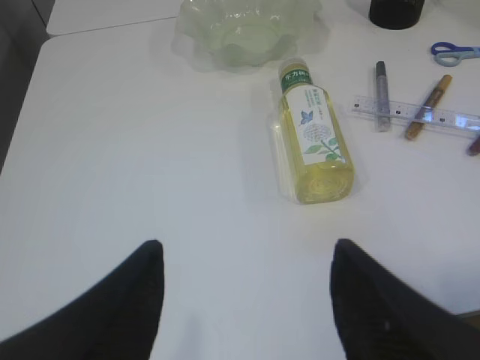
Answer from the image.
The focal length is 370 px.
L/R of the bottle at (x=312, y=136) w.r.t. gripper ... right
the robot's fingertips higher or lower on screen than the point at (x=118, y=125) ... lower
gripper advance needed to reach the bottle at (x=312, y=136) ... 10.9 in
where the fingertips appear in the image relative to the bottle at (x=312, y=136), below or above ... below
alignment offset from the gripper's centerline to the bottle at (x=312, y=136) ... right by 2.9 in, down by 1.4 in
